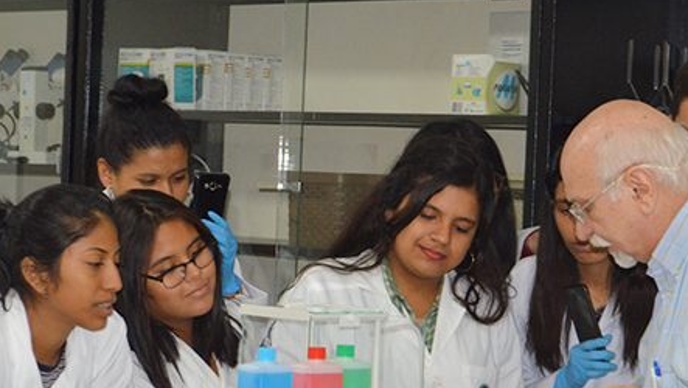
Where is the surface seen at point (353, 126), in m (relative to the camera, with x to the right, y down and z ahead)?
(0.03, -0.19, 3.92)

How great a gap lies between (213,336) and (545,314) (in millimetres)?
710

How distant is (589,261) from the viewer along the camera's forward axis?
2935mm

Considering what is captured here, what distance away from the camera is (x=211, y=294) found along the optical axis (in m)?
2.78

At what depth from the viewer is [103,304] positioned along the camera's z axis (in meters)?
2.50

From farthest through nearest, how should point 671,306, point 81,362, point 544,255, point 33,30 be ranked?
point 33,30 > point 544,255 > point 81,362 > point 671,306

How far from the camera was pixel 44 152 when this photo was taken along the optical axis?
4.44 metres

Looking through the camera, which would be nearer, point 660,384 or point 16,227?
point 660,384

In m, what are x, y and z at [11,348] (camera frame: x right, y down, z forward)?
(-0.58, 0.27, 2.42)

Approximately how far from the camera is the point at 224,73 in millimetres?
4111

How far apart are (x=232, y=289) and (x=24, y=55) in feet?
5.21

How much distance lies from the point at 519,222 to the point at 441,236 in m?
0.90

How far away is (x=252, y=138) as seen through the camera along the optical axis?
13.3 feet

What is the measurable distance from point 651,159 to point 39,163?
277 centimetres

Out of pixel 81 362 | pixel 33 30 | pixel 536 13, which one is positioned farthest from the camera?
pixel 33 30

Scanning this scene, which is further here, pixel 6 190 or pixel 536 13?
pixel 6 190

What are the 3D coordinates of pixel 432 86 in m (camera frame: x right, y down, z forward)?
(0.24, -0.29, 3.84)

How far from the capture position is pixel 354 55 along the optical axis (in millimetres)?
3903

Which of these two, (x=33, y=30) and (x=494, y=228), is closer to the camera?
(x=494, y=228)

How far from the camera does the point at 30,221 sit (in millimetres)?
2578

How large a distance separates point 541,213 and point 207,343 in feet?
2.79

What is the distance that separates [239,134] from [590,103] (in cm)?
107

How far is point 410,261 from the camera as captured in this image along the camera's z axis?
9.27 feet
